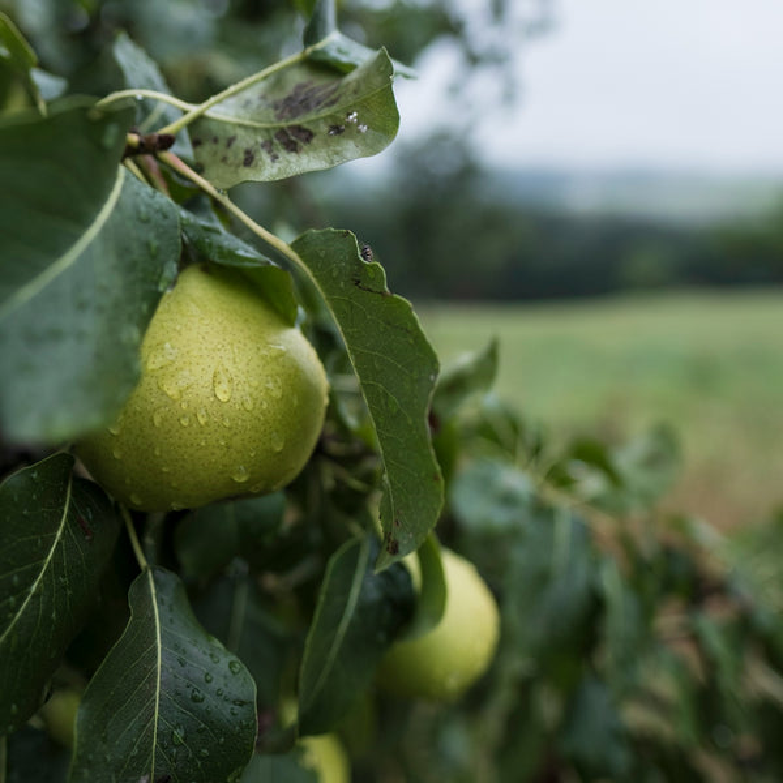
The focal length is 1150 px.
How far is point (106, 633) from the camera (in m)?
0.338
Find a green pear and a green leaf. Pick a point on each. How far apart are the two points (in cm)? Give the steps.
Green pear: at (212, 401), depth ≈ 29.5 cm
Green leaf: at (385, 380), depth ≈ 28.3 cm
Difference in the image plane ≈ 4.5 cm
Depth difference = 29.5 - 28.3 = 1.2 cm
Total distance = √(difference in the image plane² + depth difference²) = √(4.5² + 1.2²) = 4.7 cm
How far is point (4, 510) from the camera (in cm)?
28.1
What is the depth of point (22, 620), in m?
0.280
